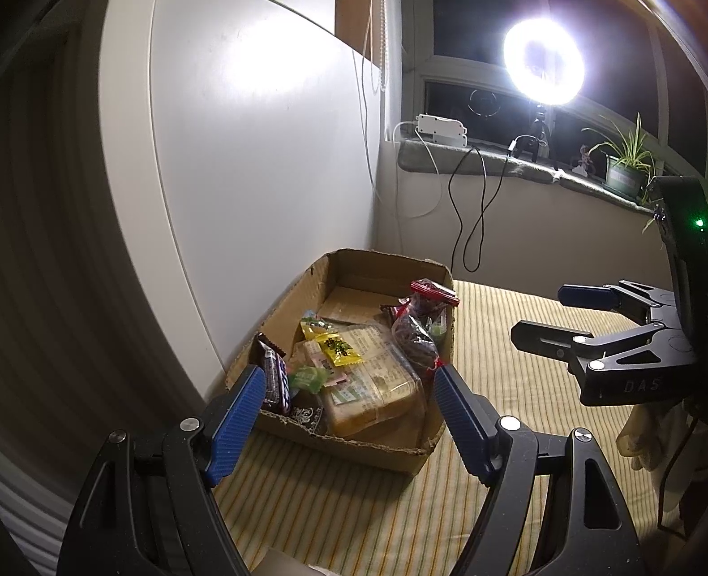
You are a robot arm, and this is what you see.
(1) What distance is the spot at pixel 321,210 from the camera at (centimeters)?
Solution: Estimated at 38.7 cm.
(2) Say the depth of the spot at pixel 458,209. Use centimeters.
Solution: I'd say 65.7 cm.
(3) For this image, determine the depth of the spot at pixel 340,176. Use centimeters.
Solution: 43.4 cm.
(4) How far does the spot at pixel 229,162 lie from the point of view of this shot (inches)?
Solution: 7.3 in or so.
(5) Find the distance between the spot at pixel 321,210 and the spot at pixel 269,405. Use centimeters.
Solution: Around 28.3 cm.
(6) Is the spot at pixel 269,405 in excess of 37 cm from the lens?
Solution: no
